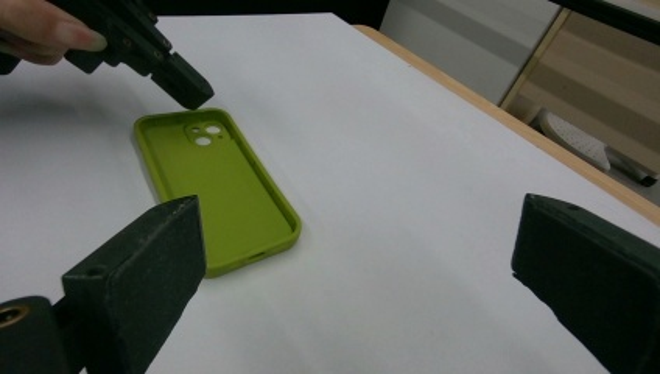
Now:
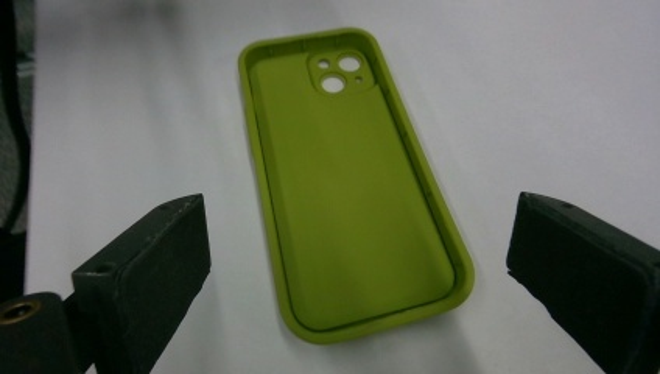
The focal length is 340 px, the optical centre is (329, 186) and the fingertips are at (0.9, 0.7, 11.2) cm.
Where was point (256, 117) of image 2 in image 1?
[154, 160]
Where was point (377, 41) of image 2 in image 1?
[230, 115]
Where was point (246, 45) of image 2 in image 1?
[139, 118]
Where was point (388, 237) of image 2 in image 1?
[249, 215]
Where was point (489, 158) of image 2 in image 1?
[306, 173]
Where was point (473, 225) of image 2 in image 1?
[300, 205]
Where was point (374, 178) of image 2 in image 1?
[237, 188]
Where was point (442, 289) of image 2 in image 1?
[285, 235]
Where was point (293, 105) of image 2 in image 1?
[177, 153]
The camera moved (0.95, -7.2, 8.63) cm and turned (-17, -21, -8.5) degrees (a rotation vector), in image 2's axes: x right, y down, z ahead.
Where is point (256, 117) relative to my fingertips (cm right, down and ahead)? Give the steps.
Same point in image 1: (154, 160)
Lens distortion: small
Without the rotation = (154, 160) rotated by (17, 21, 8.5) degrees = (298, 45)
Disparity in y = 45 - 117 = -72 px
Pixels from centre = 45 - 186 = -141 px
Depth = (focal length * move down - pixels from centre * move ahead) / disparity = (340 * (-7.2) - (-141) * 8.63) / (-72) = (-2448 - (-1216.83)) / (-72) = -1231.17 / (-72) = 17.1 cm
Right of the camera = (x - centre x) * depth / focal length = (256 - 329) * 17.1 / 340 = -3.7 cm
Down from the camera = (y - centre y) * depth / focal length = (117 - 186) * 17.1 / 340 = -3.5 cm
From the fingertips = (right, down, depth) - fingertips = (-3.7, -3.5, 17.1) - (0.9, 0.7, 11.2) = (-4.6, -4.2, 5.9) cm
Is that point where the fingertips would close? no
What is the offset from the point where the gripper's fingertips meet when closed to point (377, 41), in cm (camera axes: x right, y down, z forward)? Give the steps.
Same point in image 1: (230, 115)
Lens distortion: small
Without the rotation = (230, 115) rotated by (17, 21, 8.5) degrees = (374, -3)
Disparity in y = -3 - 41 = -44 px
Pixels from centre = -3 - 186 = -189 px
Depth = (focal length * move down - pixels from centre * move ahead) / disparity = (340 * (-7.2) - (-189) * 8.63) / (-44) = (-2448 - (-1631.07)) / (-44) = -816.93 / (-44) = 18.6 cm
Right of the camera = (x - centre x) * depth / focal length = (377 - 329) * 18.6 / 340 = 2.6 cm
Down from the camera = (y - centre y) * depth / focal length = (41 - 186) * 18.6 / 340 = -7.9 cm
From the fingertips = (right, down, depth) - fingertips = (2.6, -7.9, 18.6) - (0.9, 0.7, 11.2) = (1.7, -8.6, 7.4) cm
Is that point where the fingertips would close? no
